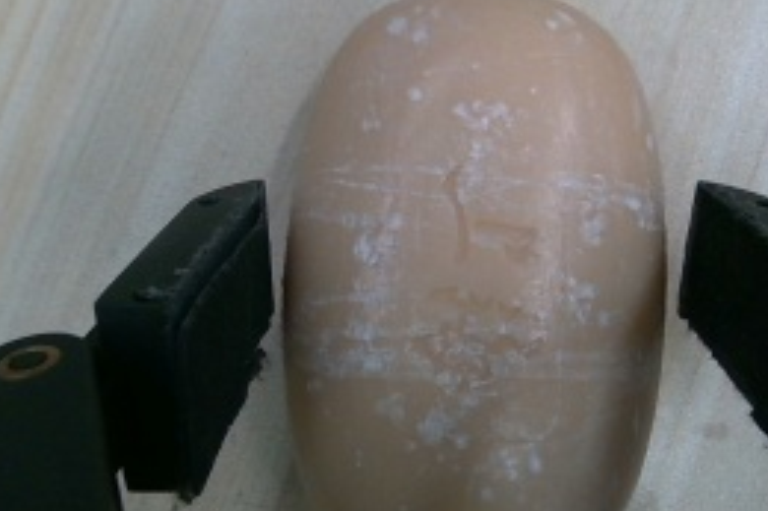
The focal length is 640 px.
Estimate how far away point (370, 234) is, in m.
0.09
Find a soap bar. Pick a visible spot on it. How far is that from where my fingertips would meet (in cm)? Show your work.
Where the fingertips would meet: pixel (477, 226), depth ≈ 11.4 cm
Soap bar: pixel (477, 264), depth ≈ 9.1 cm
Forward = object depth − fingertip depth = 9.1 − 11.4 = -2.3 cm
Right of the fingertips ≈ -0.2 cm
Down from the fingertips ≈ 0.4 cm
Distance = √(forward² + right² + down²) = √((-2.3)² + (-0.2)² + 0.4²) = 2.3 cm
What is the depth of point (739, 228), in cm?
8.2
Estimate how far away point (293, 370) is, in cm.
8.4
